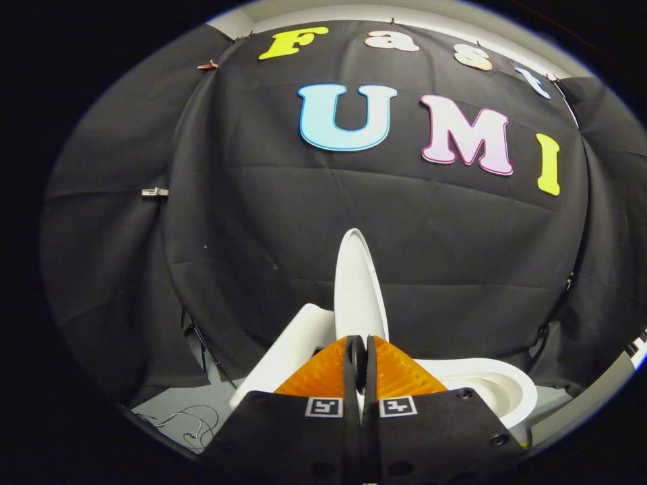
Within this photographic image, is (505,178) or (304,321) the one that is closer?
(304,321)

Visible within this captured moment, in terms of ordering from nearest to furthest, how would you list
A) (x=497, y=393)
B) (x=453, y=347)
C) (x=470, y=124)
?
(x=497, y=393) < (x=470, y=124) < (x=453, y=347)

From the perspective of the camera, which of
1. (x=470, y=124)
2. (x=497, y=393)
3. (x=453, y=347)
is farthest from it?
(x=453, y=347)

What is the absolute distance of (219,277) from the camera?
807 mm

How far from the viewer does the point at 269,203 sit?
2.331 feet

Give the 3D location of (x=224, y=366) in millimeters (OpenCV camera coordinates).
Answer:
(-566, 731, 913)

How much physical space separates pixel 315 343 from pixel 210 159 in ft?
2.542

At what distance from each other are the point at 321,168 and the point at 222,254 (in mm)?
503

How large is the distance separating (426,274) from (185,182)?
0.965 meters

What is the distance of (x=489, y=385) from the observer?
1.215 feet

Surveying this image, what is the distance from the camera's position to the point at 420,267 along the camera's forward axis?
0.688 metres

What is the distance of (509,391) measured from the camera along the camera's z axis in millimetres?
305

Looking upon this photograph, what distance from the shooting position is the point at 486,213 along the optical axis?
612mm

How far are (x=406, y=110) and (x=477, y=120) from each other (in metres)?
0.277

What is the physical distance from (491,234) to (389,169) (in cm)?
45.3

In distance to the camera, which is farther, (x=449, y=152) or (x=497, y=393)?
(x=449, y=152)

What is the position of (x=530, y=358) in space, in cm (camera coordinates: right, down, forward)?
(119.9, 80.6, 68.4)

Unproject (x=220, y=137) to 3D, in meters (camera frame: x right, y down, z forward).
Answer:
(-0.406, -0.449, 0.678)

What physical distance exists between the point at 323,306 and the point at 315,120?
0.735m

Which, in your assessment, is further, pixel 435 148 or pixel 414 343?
pixel 414 343

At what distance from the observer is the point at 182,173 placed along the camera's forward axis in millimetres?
682

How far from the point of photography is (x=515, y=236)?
60.2 cm

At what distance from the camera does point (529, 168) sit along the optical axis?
53.2 cm
